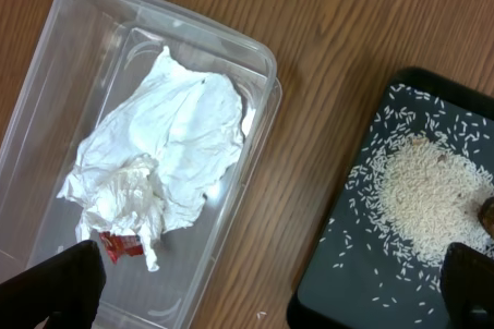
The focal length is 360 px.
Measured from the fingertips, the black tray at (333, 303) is 12.3 inches away.
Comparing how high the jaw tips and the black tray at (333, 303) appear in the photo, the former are higher.
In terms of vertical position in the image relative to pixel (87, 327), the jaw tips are further up.
